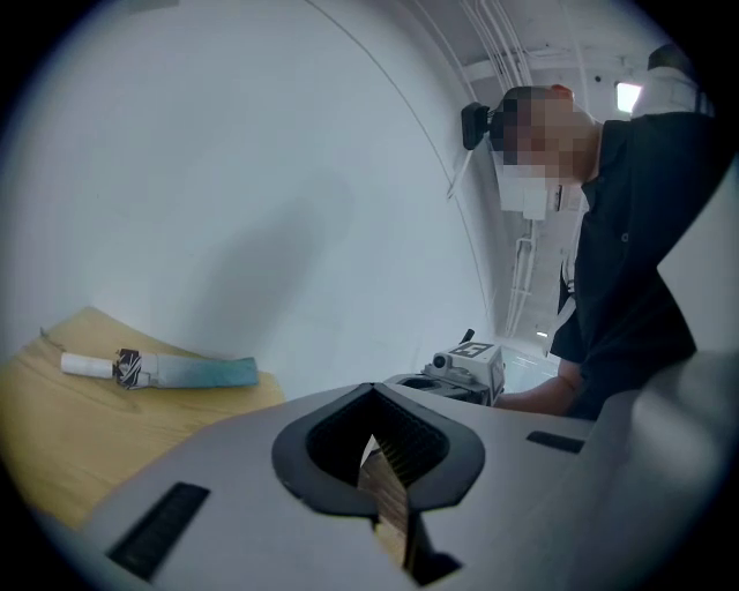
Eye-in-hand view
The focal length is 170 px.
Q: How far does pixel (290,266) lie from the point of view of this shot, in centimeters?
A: I'd estimate 50.7 cm.
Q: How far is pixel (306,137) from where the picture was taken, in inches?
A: It's about 16.7 in away.
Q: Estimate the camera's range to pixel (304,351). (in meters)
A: I'd estimate 0.607 m.
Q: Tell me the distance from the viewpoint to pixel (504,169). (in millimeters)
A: Somewhere near 1217 mm.
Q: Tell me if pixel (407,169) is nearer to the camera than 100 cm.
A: Yes.
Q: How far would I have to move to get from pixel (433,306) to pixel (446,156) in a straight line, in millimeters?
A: Somewhere around 1075 mm.
